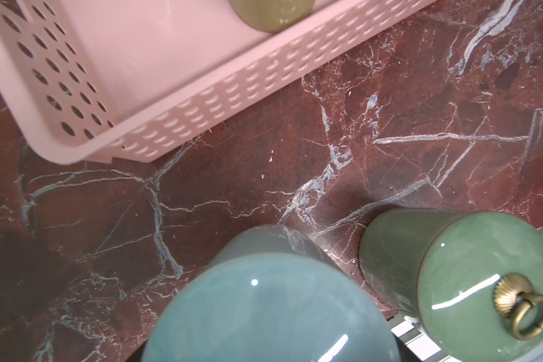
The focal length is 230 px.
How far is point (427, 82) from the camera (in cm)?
20.6
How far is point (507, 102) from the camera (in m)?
0.210
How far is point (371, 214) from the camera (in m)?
0.207
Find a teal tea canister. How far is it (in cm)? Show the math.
Pixel: (270, 319)
Endpoints: (160, 316), (383, 316)
Size in pixels = 383 - 160 = 223 px
Real size: about 6.5 cm
Depth = focal length * real size / size in pixels = 230 * 6.5 / 223 = 6.7 cm
